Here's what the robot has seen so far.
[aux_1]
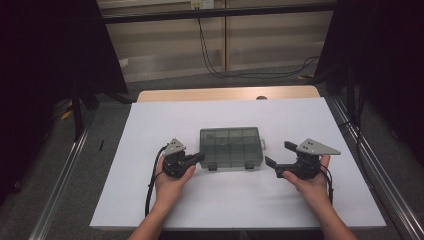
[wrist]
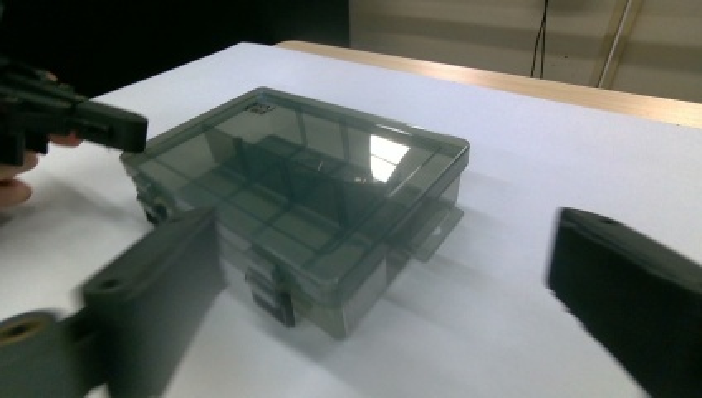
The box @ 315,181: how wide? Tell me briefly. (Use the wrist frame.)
The box @ 315,181: about 21.4 centimetres.
